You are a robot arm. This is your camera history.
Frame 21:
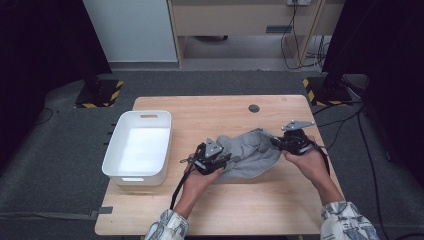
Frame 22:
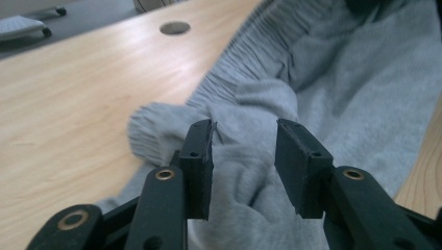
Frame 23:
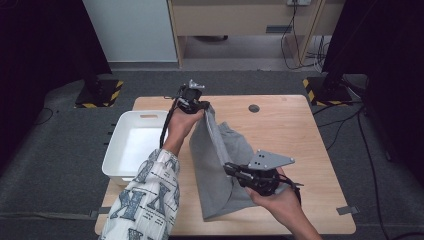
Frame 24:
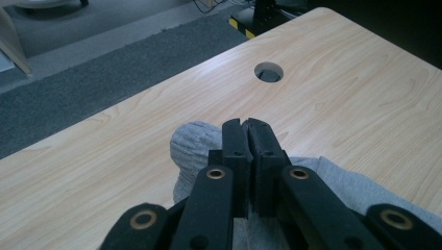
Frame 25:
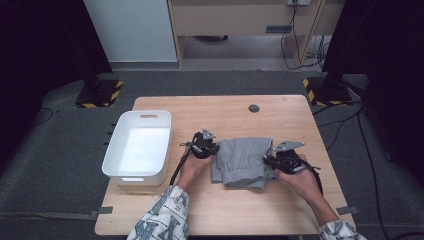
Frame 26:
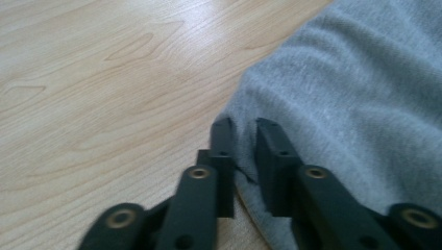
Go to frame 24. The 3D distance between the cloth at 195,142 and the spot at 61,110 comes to 118 cm.
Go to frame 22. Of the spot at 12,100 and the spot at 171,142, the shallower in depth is the spot at 171,142.
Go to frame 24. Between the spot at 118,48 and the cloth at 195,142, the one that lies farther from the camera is the spot at 118,48.
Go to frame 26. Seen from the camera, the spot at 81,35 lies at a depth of 16 cm.
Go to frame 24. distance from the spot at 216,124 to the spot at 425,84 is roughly 36 cm
